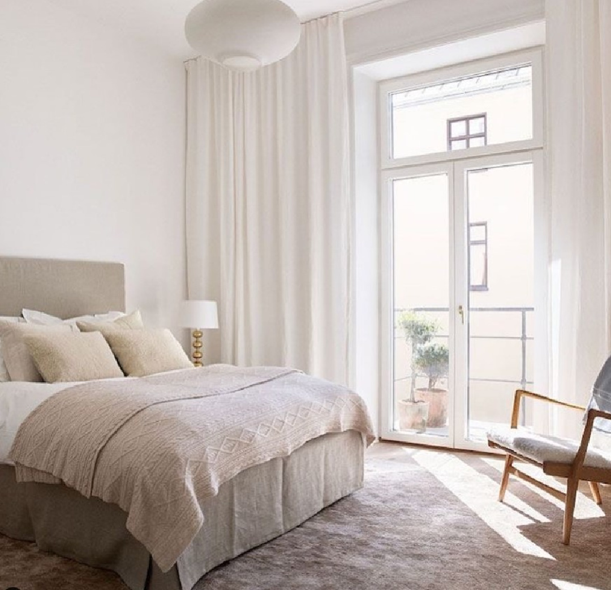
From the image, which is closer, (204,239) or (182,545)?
(182,545)

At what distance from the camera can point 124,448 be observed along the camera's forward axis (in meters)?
2.31

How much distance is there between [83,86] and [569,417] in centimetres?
397

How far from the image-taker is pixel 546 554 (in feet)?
8.54

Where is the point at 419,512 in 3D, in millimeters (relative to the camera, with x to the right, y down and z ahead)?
(576, 1101, 3150)

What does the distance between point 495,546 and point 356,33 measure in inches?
143

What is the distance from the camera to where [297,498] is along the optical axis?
294cm

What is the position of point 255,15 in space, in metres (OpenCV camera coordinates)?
(-0.18, -1.01, 2.25)

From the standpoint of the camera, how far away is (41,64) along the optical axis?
4.21 meters

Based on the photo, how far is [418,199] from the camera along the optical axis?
482cm

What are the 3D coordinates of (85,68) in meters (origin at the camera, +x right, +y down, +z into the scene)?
(-1.59, -1.64, 4.52)

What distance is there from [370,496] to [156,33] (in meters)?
3.76

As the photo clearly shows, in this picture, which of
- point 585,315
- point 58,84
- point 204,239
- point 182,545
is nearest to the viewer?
point 182,545

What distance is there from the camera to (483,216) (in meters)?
4.51

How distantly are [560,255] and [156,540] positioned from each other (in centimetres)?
286

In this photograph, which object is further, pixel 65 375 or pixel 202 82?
pixel 202 82

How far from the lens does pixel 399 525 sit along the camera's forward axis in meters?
2.96

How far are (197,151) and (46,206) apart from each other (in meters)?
1.48

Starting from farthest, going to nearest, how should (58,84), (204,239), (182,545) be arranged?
(204,239)
(58,84)
(182,545)

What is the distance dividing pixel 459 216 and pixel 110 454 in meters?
3.14

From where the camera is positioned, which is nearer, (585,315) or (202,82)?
(585,315)

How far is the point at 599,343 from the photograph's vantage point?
3611mm

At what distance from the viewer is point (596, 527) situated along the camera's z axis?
9.59ft
